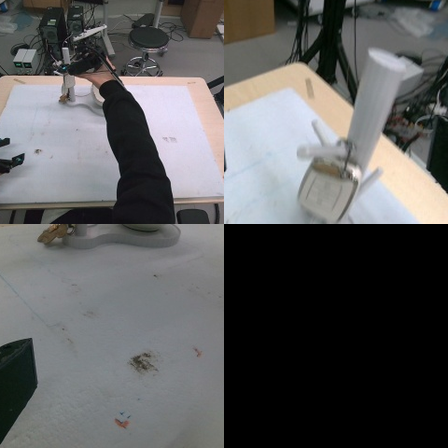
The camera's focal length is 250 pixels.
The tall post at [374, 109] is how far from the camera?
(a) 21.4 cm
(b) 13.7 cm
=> (b) 13.7 cm
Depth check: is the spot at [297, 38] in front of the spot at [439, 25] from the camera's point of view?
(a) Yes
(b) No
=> (a) Yes
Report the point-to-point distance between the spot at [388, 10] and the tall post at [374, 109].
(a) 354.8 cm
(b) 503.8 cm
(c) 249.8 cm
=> (c) 249.8 cm
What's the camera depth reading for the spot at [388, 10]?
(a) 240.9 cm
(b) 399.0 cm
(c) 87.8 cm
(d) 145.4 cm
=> (a) 240.9 cm
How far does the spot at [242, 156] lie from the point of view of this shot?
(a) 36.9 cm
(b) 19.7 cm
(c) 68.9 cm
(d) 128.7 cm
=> (a) 36.9 cm
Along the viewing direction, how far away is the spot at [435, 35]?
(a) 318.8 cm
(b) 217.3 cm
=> (b) 217.3 cm
